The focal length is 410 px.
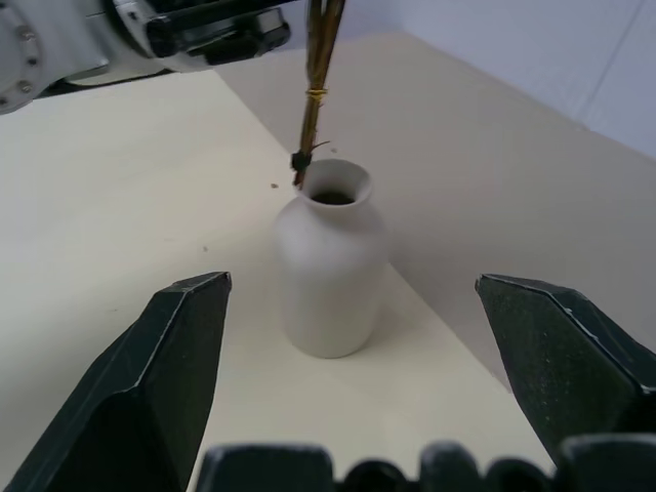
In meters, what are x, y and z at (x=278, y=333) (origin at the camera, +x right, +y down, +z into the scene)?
(-0.035, 0.070, 0.320)

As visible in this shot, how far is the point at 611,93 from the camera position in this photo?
1.695 ft

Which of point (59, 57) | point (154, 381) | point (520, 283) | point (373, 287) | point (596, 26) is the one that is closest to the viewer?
point (154, 381)

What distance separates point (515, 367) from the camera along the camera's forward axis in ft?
0.281

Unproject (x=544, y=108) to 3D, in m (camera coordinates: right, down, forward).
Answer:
(0.333, -0.206, 0.604)

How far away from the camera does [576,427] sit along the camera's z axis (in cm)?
6.8

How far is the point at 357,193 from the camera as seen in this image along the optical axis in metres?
0.245

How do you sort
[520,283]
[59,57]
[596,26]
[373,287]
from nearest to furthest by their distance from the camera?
[520,283] → [59,57] → [373,287] → [596,26]

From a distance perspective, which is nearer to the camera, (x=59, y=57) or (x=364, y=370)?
(x=59, y=57)

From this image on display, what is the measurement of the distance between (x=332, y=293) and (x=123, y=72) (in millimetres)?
166

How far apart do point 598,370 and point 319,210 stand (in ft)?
0.590

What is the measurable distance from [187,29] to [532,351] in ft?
0.489

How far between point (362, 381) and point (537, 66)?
544 millimetres

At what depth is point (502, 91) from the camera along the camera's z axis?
25.87 inches

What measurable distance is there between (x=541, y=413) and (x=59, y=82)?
23.9cm

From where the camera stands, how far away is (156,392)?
62 millimetres

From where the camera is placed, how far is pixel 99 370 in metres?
0.061

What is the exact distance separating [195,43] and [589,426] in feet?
0.536

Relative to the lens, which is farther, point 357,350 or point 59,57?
point 357,350

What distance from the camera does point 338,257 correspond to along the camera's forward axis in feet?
0.782

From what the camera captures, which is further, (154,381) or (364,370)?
(364,370)

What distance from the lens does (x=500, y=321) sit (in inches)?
3.65

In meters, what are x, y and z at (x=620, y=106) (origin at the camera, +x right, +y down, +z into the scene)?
(0.379, -0.177, 0.511)
